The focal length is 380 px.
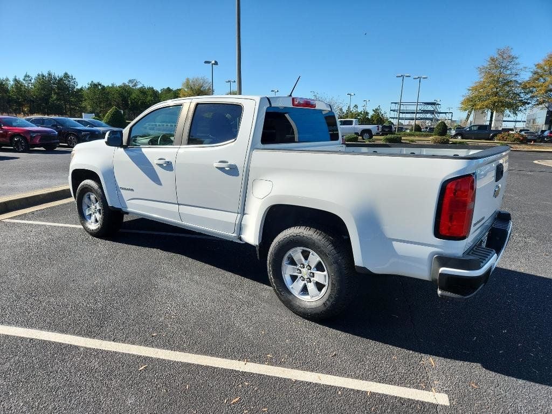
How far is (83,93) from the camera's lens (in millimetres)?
65688

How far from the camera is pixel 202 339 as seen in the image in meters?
2.94

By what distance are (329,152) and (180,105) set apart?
2.04 meters

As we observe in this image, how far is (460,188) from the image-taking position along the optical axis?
243 cm

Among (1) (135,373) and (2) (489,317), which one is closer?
(1) (135,373)

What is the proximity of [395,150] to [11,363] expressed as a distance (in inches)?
154

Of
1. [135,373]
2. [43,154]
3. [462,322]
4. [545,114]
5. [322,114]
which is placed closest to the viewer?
[135,373]

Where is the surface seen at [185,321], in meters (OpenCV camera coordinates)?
(-0.77, 0.98, 3.21)

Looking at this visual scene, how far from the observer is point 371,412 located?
88.5 inches

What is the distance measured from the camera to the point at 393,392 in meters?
2.41

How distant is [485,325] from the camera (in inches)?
125

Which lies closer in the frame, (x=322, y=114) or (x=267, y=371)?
(x=267, y=371)

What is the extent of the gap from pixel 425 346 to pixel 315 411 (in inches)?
45.3

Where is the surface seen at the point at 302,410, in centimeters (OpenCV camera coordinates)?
(16, 122, 225)

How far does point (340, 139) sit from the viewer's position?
4906mm

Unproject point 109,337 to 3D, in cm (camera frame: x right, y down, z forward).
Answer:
(-130, 102, 294)

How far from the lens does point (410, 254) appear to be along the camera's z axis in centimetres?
265

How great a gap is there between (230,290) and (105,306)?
1156mm

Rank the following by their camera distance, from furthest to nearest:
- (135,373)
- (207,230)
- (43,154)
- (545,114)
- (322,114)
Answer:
1. (545,114)
2. (43,154)
3. (322,114)
4. (207,230)
5. (135,373)

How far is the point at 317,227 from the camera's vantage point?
10.1ft

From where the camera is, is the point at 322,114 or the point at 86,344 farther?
the point at 322,114

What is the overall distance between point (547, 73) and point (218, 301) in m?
46.6

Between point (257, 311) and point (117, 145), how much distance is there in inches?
106
